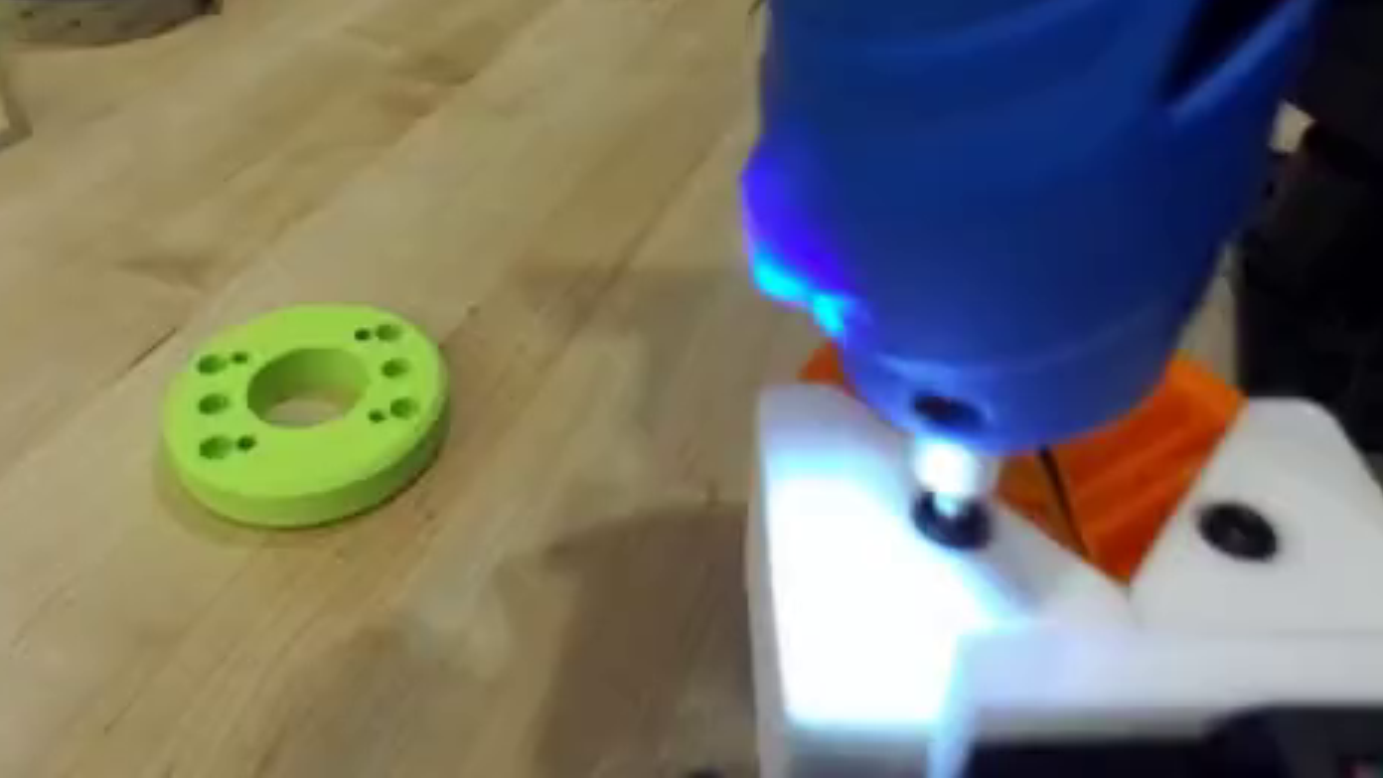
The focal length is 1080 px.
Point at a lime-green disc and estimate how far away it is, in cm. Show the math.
Position in the image: (302, 415)
Edges: (165, 415), (442, 415)
Apparent span = 442 − 165 = 277 px
Physical span ≈ 8.6 cm
Depth = focal length × physical span ÷ apparent span = 1080 × 8.6 ÷ 277 = 33.5 cm
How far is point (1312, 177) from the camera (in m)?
0.429
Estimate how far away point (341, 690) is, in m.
0.297
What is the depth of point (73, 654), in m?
0.298
